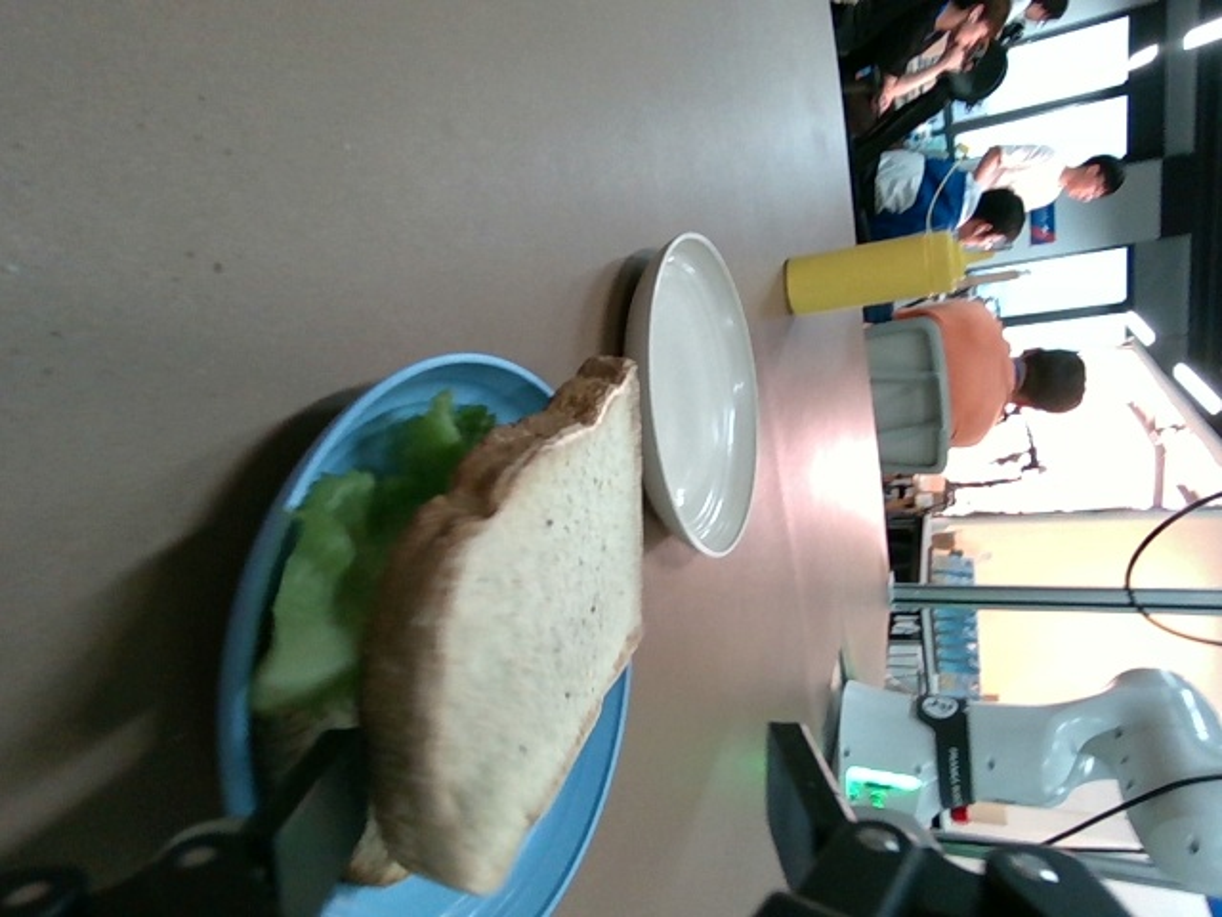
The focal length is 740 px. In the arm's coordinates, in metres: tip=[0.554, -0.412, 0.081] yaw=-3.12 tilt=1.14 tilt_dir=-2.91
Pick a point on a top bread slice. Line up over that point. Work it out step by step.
Top bread slice: at (510, 629)
Going straight down, the gripper lands at: (510, 739)
Error right in the picture ≈ 0.002 m
Error up in the picture ≈ 0.025 m
Picture right, in the arm's axes = (cos(yaw), sin(yaw)) = (cos(-3.12), sin(-3.12)) = (-1.000, -0.022)
Picture up, in the arm's axes = (-sin(yaw), cos(yaw)) = (0.022, -1.000)
Move = error right × picture right + error up × picture up = 0.002 × (-1.000, -0.022) + 0.025 × (0.022, -1.000) = (-0.001, -0.025) m
Goal = tip + move = (0.554, -0.412) + (-0.001, -0.025) = (0.553, -0.437) m
Distance to move = √((-0.001)² + (-0.025)²) = 0.025 m
Lined up before the move (within 0.02 m)? 0.025 ≥ 0.02, so no
